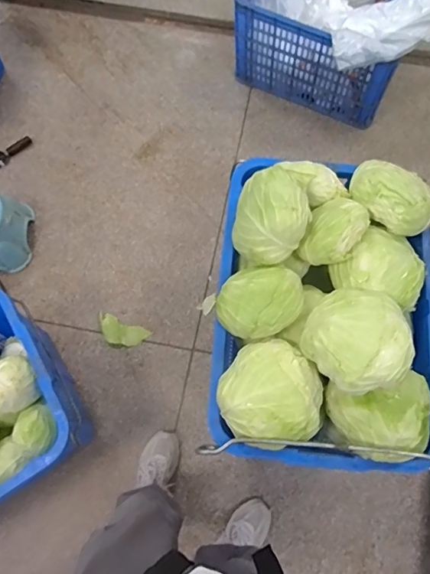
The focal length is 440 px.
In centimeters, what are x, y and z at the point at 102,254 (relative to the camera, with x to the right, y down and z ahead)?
(-38.2, -11.3, 153.9)

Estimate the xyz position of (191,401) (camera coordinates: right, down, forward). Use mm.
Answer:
(-67, 346, 1368)

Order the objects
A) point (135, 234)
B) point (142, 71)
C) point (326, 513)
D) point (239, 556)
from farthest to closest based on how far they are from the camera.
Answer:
1. point (142, 71)
2. point (135, 234)
3. point (326, 513)
4. point (239, 556)

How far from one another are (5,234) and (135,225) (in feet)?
1.334

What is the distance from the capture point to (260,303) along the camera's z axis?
2.735ft

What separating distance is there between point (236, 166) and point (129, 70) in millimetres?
991

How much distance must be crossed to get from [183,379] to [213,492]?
0.328 m

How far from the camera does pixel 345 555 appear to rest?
3.993ft

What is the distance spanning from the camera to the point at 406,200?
0.864 m

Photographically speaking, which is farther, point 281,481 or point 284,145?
point 284,145

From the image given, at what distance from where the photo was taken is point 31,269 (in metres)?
1.532

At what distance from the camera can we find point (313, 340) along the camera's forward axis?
79.9 centimetres

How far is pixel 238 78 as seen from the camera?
171.8 centimetres

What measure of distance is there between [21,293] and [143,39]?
1151mm

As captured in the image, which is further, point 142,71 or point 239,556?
point 142,71

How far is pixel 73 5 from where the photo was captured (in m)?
1.914

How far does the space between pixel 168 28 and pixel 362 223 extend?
1.461m

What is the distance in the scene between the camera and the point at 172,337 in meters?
1.439

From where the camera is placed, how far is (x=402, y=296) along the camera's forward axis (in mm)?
882

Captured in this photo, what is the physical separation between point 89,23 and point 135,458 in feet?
5.665

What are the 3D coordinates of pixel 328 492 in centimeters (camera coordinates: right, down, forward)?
(32.5, 58.2, 126.2)

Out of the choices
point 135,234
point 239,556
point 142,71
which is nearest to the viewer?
point 239,556
